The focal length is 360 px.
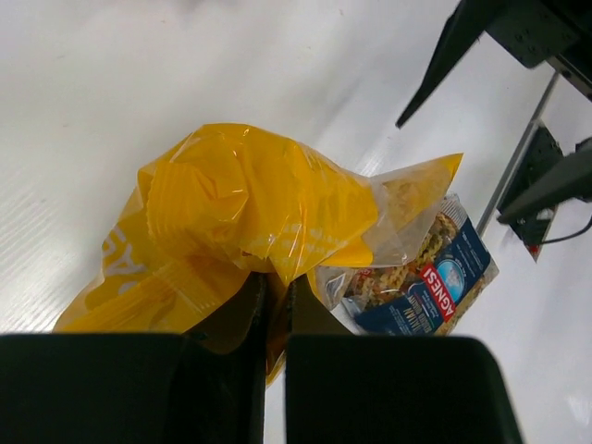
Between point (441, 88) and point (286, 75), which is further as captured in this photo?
point (441, 88)

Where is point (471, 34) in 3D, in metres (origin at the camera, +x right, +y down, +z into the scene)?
(0.091, -0.099, 0.186)

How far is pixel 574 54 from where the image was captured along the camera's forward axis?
20.4cm

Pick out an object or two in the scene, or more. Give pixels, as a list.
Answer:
- yellow film [250,204]

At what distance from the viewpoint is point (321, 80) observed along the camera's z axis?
1.368 ft

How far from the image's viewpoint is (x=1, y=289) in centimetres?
27.2

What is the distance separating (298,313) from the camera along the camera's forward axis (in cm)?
9.0

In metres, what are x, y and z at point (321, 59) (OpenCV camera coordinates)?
(0.029, -0.192, 0.419)

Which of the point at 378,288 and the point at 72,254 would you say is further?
the point at 378,288

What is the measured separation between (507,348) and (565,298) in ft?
0.588

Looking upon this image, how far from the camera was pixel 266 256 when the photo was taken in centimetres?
11.8

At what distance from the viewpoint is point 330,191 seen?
15.2 centimetres

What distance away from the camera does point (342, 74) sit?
43.1 centimetres

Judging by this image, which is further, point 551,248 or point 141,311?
point 551,248

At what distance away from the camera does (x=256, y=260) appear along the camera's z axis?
0.398 feet

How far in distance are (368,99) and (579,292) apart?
53.5cm

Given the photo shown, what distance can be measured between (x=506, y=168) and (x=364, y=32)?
31.2 cm

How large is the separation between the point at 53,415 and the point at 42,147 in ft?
1.074
